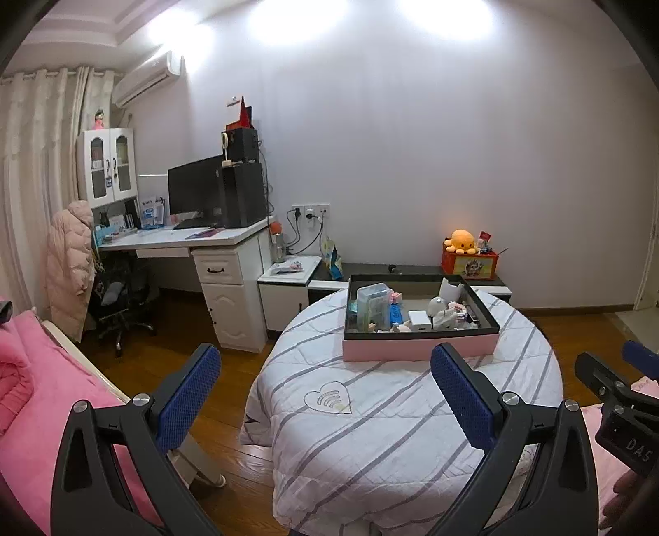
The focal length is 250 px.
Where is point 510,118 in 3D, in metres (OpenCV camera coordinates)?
(1.202, -0.986, 1.081)

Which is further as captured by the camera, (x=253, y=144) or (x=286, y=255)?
(x=286, y=255)

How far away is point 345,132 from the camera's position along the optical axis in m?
1.381

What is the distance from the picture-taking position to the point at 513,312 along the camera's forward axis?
47.6cm

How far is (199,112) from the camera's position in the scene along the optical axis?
4.876ft

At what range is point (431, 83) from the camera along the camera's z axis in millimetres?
1140

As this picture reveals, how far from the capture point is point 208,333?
1662mm

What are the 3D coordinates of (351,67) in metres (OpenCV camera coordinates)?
(0.172, -1.272, 1.201)

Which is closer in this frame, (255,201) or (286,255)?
(255,201)

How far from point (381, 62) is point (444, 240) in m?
1.218

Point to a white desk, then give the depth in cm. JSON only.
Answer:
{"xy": [185, 241], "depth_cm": 126.2}

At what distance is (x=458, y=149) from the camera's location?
4.161ft

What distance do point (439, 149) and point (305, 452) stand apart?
1.592 metres

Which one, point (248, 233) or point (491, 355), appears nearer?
point (491, 355)

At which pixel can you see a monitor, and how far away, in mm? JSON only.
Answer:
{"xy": [196, 190], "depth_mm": 1539}

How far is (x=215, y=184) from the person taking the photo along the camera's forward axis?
4.908 ft

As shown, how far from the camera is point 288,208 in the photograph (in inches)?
64.50

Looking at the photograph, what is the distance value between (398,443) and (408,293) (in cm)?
39.5

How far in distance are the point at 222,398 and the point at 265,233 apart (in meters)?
0.993
